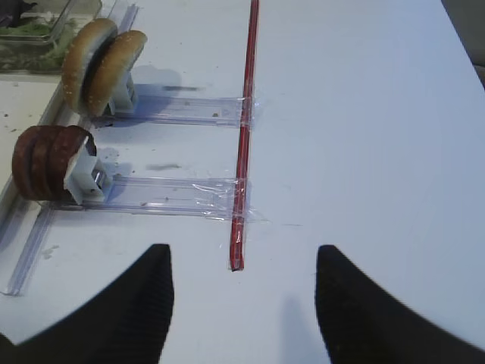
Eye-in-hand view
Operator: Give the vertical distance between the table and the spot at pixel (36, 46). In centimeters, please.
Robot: 3.3 centimetres
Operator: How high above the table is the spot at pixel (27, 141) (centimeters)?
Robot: 6.3 centimetres
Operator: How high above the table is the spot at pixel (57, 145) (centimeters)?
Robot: 5.8 centimetres
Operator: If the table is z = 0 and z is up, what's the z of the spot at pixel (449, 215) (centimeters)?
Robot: 0.0 centimetres
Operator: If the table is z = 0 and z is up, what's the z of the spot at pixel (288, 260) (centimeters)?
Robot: 0.0 centimetres
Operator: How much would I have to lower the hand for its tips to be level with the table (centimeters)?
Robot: 16.9 centimetres
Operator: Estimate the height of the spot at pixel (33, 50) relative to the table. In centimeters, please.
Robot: 2.8 centimetres
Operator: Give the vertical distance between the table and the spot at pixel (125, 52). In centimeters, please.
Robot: 7.9 centimetres
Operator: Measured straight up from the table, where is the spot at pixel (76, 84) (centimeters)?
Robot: 6.6 centimetres
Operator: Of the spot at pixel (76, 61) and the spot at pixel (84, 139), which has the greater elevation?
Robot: the spot at pixel (76, 61)
